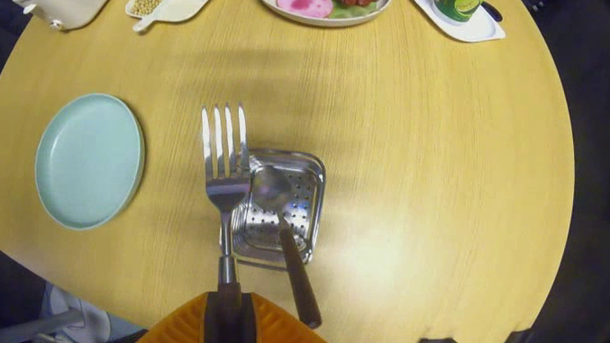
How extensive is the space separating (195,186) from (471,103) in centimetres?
37.4

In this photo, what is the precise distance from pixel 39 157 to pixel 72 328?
1.125 metres

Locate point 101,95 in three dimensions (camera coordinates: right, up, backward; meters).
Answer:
(-0.266, 0.123, -0.317)

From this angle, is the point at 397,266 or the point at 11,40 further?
the point at 11,40

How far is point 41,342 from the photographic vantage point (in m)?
0.497

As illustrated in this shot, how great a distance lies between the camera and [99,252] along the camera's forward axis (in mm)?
309

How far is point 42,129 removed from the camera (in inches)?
13.41

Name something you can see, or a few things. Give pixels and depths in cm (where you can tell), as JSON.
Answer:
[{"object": "round wooden table", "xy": [443, 144], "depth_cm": 33.1}, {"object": "dark-handled metal spoon", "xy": [277, 203]}, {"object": "square wire cutlery holder", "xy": [312, 170]}, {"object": "slim stainless-steel fork", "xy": [225, 160]}, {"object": "pale blue plate", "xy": [89, 160], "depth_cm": 32.6}]

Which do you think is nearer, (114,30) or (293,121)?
(293,121)

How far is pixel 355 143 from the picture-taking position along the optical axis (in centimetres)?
33.2

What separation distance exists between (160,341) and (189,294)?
25.7 centimetres

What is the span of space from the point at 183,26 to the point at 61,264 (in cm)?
45.7

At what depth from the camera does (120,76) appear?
0.355 metres

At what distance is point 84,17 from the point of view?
35.4 centimetres

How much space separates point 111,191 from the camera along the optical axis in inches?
12.52

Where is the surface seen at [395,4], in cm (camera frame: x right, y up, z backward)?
(15.6, 28.6, -36.8)

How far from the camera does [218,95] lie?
345 millimetres

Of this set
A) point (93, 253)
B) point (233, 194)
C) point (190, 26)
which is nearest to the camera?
point (233, 194)
